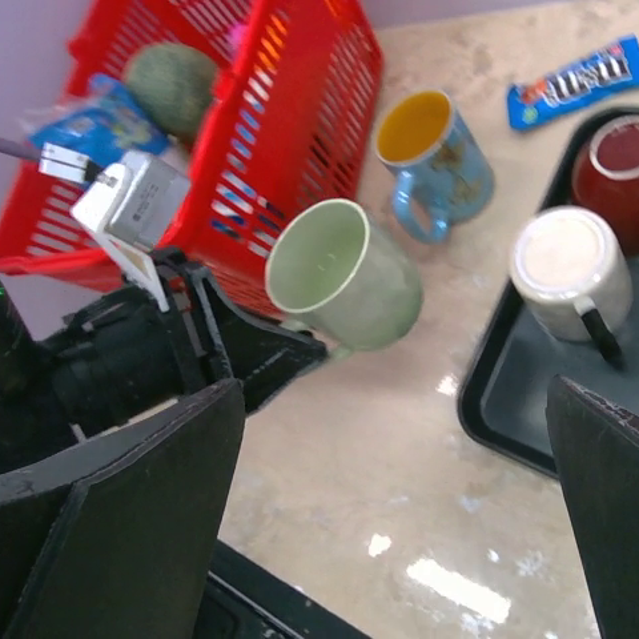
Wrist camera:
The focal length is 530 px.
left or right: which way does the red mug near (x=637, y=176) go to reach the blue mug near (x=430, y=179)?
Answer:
Left.
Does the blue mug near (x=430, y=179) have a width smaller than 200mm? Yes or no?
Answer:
Yes.
